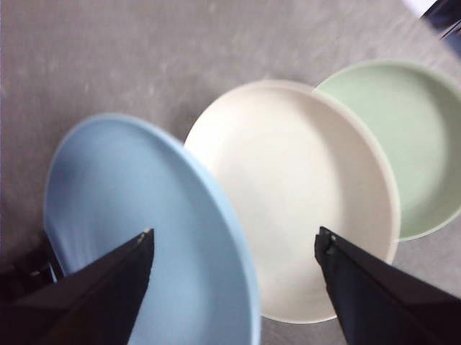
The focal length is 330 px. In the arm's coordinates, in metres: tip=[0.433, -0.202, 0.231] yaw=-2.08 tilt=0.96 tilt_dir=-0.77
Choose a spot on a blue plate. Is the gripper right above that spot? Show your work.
Blue plate: pixel (129, 215)
Spot straight below the gripper: (190, 283)
Offset right in the picture: about -0.042 m
Offset up in the picture: about 0.048 m
Picture right, in the arm's axes = (cos(yaw), sin(yaw)) = (cos(-2.08), sin(-2.08)) = (-0.487, -0.873)
Picture up, in the arm's axes = (-sin(yaw), cos(yaw)) = (0.873, -0.487)
Move = offset right * picture right + offset up * picture up = -0.042 * (-0.487, -0.873) + 0.048 * (0.873, -0.487) = (0.062, 0.013) m
Target = tip + move = (0.433, -0.202) + (0.062, 0.013) = (0.495, -0.189) m
Distance to move = sqrt(0.062^2 + 0.013^2) = 0.063 m
Lined up (within 0.02 m)? 0.063 >= 0.02, so no
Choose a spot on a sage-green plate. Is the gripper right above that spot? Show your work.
Sage-green plate: pixel (410, 136)
Spot straight below the gripper: (190, 283)
Offset right in the picture: about 0.236 m
Offset up in the picture: about 0.178 m
Picture right, in the arm's axes = (cos(yaw), sin(yaw)) = (cos(-2.08), sin(-2.08)) = (-0.487, -0.873)
Picture up, in the arm's axes = (-sin(yaw), cos(yaw)) = (0.873, -0.487)
Move = offset right * picture right + offset up * picture up = 0.236 * (-0.487, -0.873) + 0.178 * (0.873, -0.487) = (0.040, -0.293) m
Target = tip + move = (0.433, -0.202) + (0.040, -0.293) = (0.473, -0.495) m
Distance to move = sqrt(0.040^2 + (-0.293)^2) = 0.296 m
Lined up (within 0.02 m)? 0.296 >= 0.02, so no
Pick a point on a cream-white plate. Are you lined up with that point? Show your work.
Cream-white plate: pixel (295, 194)
Spot straight below the gripper: (190, 283)
Offset right in the picture: about 0.091 m
Offset up in the picture: about 0.087 m
Picture right, in the arm's axes = (cos(yaw), sin(yaw)) = (cos(-2.08), sin(-2.08)) = (-0.487, -0.873)
Picture up, in the arm's axes = (-sin(yaw), cos(yaw)) = (0.873, -0.487)
Move = offset right * picture right + offset up * picture up = 0.091 * (-0.487, -0.873) + 0.087 * (0.873, -0.487) = (0.032, -0.122) m
Target = tip + move = (0.433, -0.202) + (0.032, -0.122) = (0.465, -0.324) m
Distance to move = sqrt(0.032^2 + (-0.122)^2) = 0.126 m
Lined up (within 0.02 m)? 0.126 >= 0.02, so no
